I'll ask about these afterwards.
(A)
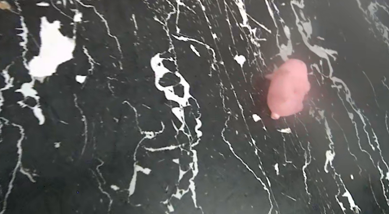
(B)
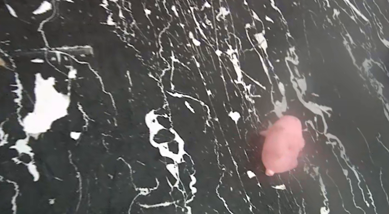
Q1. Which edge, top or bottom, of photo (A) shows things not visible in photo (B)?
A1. Bottom.

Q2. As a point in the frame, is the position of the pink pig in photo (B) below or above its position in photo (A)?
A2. Below.

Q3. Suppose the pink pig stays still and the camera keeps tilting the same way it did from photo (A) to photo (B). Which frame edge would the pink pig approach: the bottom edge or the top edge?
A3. The bottom edge.

